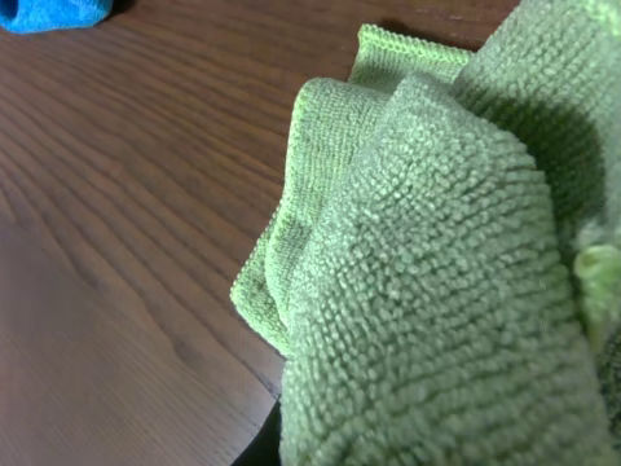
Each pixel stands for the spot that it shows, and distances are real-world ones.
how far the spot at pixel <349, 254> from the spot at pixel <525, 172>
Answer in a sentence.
The 3D distance between the spot at pixel <349, 254> and the spot at pixel <525, 172> comes to 0.029 m.

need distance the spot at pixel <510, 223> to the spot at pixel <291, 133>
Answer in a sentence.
Between the spot at pixel <510, 223> and the spot at pixel <291, 133>, the distance is 0.097 m.

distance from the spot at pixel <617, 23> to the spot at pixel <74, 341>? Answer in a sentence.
A straight line from the spot at pixel <617, 23> to the spot at pixel <74, 341> would be 0.272 m long.

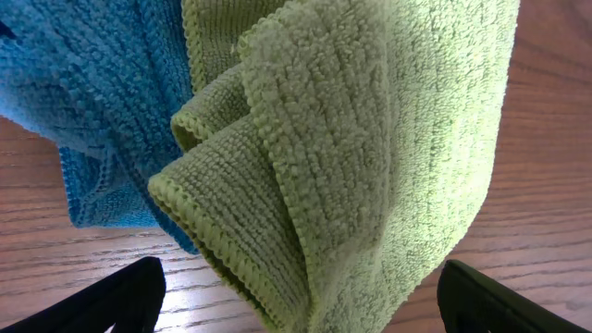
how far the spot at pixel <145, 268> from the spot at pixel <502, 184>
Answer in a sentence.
The 3D distance between the spot at pixel <145, 268> and the spot at pixel <502, 184> comes to 0.227 m.

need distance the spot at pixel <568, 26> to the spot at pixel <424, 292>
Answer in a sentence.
Between the spot at pixel <568, 26> and the spot at pixel <424, 292>, the distance is 0.215 m.

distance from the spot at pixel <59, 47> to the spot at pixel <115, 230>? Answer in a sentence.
A straight line from the spot at pixel <59, 47> to the spot at pixel <115, 230> would be 0.082 m long.

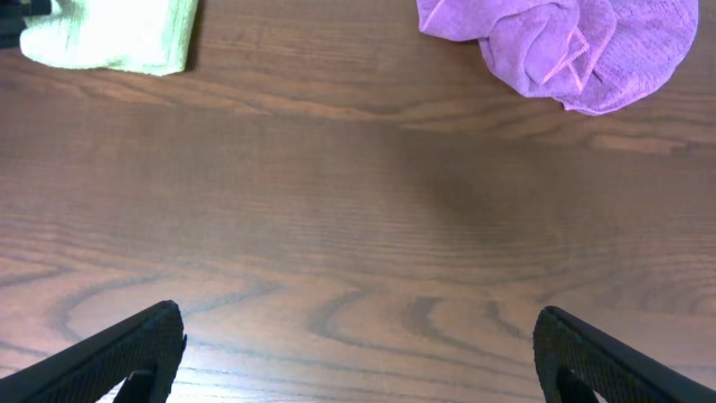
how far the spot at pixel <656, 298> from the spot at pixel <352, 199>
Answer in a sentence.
The 3D distance between the spot at pixel <656, 298> and the spot at pixel <352, 199> comes to 0.332 m.

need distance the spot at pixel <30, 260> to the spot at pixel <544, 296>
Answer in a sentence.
Between the spot at pixel <30, 260> and the spot at pixel <544, 296>, the distance is 0.497 m.

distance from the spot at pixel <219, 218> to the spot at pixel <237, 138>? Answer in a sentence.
A straight line from the spot at pixel <219, 218> to the spot at pixel <237, 138> would be 0.088 m long.

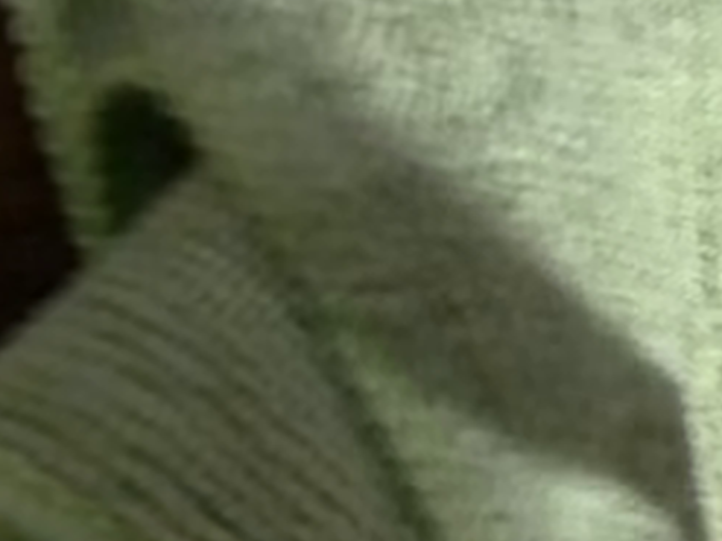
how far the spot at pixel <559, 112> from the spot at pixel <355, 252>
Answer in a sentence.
The 3D distance between the spot at pixel <559, 112> and the spot at pixel <355, 252> comes to 0.030 m.

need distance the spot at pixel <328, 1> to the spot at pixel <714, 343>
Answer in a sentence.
Between the spot at pixel <328, 1> and the spot at pixel <714, 343>, the distance is 0.074 m.

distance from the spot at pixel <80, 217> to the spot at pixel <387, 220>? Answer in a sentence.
A straight line from the spot at pixel <80, 217> to the spot at pixel <387, 220> would be 0.039 m long.

